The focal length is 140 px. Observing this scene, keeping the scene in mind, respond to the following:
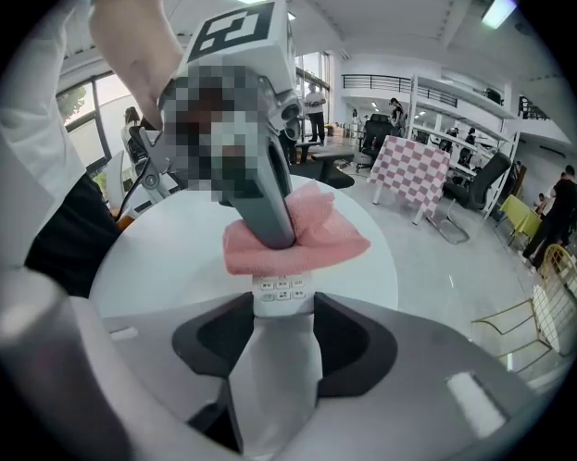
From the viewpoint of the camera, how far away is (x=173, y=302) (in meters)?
0.118

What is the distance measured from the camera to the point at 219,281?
13.9 cm

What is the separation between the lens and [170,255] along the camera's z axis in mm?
163

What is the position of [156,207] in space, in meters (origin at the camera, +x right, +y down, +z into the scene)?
(-0.302, -0.050, 0.244)

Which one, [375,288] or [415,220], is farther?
[415,220]

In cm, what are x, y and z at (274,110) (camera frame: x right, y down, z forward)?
(-1.3, -11.4, 10.7)

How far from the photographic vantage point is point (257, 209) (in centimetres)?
10.3

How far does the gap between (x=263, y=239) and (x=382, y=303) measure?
0.418 ft

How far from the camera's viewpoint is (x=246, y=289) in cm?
13.3

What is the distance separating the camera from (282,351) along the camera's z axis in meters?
0.092

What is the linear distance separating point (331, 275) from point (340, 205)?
0.148 meters

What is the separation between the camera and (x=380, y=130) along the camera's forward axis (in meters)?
1.972

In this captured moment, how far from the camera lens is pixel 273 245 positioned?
12.0cm

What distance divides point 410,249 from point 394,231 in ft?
0.718

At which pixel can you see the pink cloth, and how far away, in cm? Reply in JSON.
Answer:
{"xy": [295, 236], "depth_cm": 11.9}

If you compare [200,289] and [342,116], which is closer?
[200,289]

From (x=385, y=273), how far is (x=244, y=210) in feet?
0.516

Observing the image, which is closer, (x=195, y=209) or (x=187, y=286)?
(x=187, y=286)

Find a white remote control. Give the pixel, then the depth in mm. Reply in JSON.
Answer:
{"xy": [282, 289], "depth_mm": 82}
